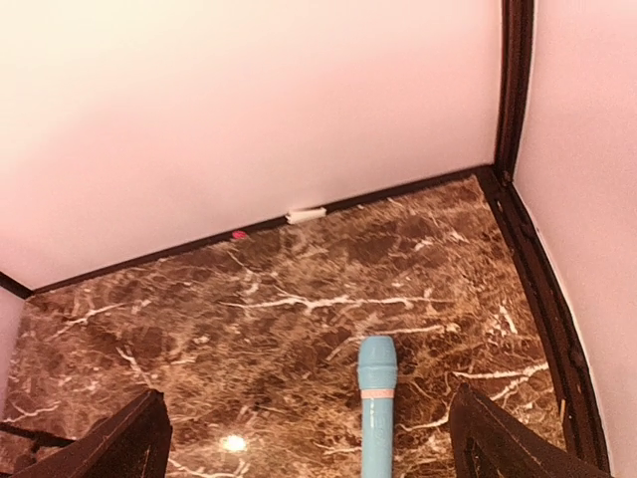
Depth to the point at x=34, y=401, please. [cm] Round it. 52
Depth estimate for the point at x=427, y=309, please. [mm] 402
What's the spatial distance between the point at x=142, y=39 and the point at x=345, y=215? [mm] 372
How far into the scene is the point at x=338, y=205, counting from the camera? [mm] 540
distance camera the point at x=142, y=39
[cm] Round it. 31
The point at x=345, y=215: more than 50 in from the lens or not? no
